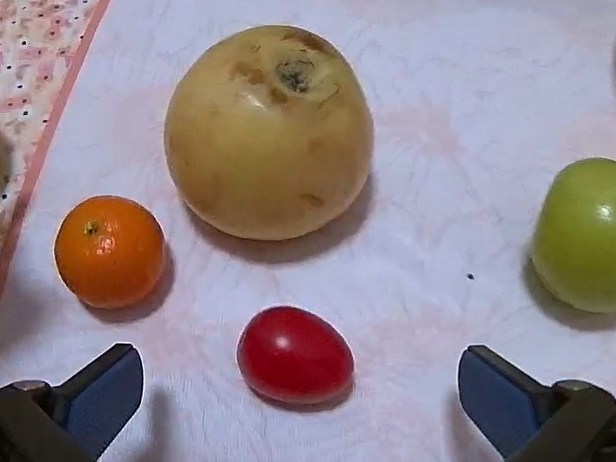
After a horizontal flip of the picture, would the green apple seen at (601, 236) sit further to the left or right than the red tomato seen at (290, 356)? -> left
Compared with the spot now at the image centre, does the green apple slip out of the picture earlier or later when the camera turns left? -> earlier
